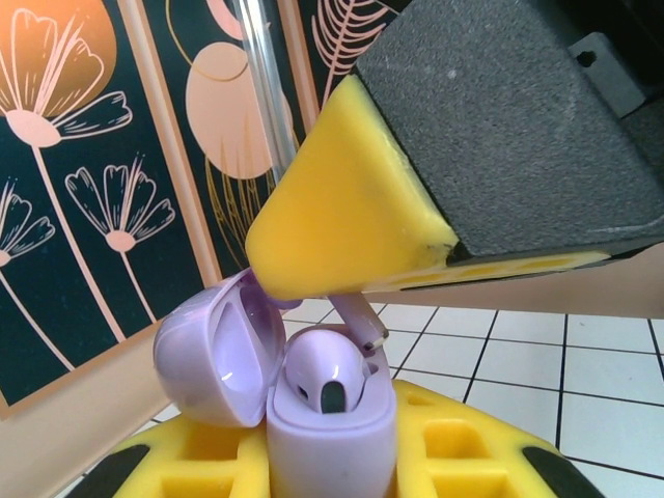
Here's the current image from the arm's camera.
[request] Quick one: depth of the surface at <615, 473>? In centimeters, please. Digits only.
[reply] 36.1
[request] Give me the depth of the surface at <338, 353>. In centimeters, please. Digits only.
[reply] 7.1
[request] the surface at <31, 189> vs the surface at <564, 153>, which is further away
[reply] surface at <31, 189>
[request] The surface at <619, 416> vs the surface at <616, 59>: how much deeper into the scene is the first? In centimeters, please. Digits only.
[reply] 35.1
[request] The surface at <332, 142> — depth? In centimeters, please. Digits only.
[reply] 6.8
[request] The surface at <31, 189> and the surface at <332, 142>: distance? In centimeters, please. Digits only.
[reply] 55.7
